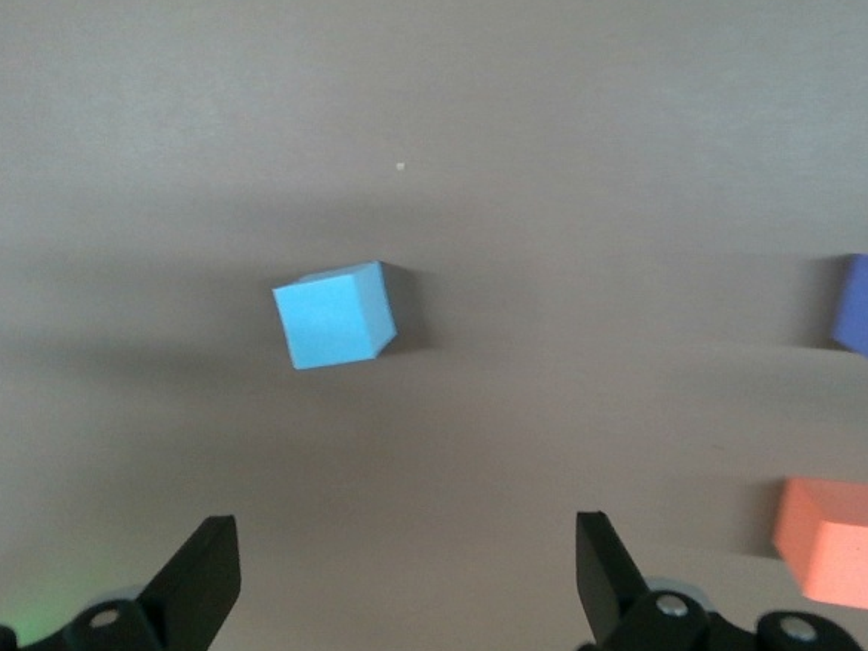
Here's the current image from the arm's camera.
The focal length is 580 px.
- If the items were listed from top to bottom as they appear in the image, would the blue block located at (334, 312) come after the orange block located at (846, 536)?
- No
- Which side of the frame, left or right, would you cut away to lose the blue block located at (334, 312) while keeping the orange block located at (846, 536)?
- Left
- A person faces the camera. To push the blue block located at (334, 312) toward the orange block located at (846, 536), which way should they slide it, their left or right?
- Left
